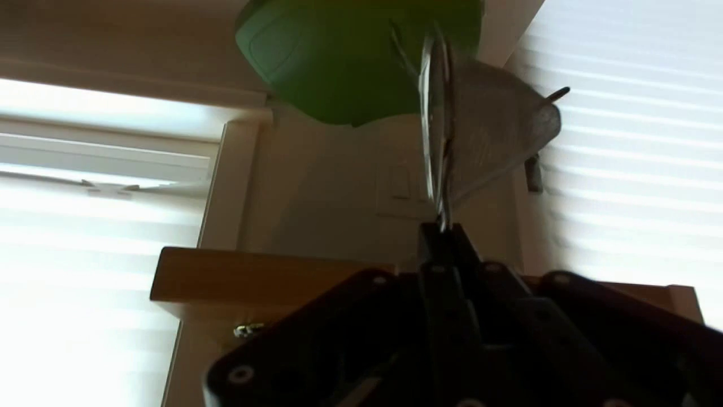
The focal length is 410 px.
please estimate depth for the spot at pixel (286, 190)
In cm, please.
66.6
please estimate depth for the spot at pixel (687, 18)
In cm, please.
105.9
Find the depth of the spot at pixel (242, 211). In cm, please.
63.1
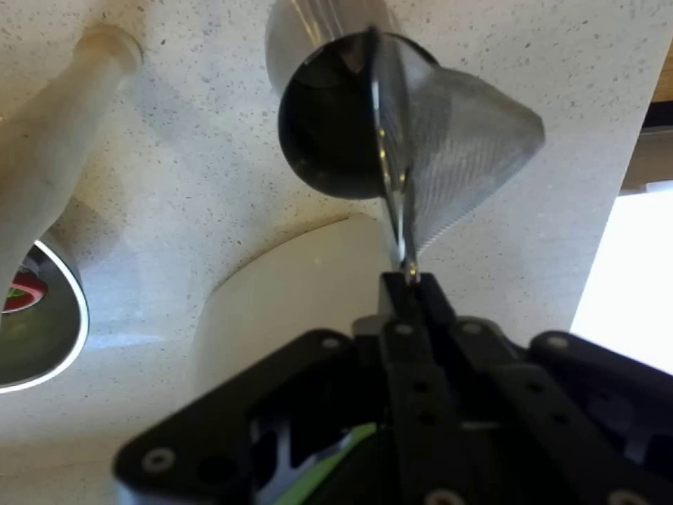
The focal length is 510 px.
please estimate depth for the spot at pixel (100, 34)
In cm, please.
32.9
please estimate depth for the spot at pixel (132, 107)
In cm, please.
37.3
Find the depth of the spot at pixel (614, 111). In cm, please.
43.6
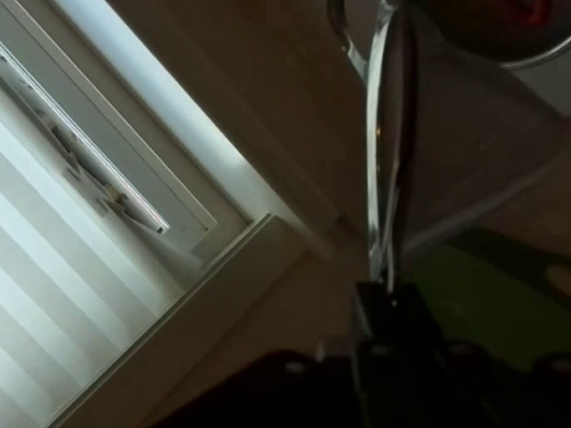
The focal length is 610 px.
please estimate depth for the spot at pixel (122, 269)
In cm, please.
68.7
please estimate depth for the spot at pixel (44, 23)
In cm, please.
73.4
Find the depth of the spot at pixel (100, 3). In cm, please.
66.9
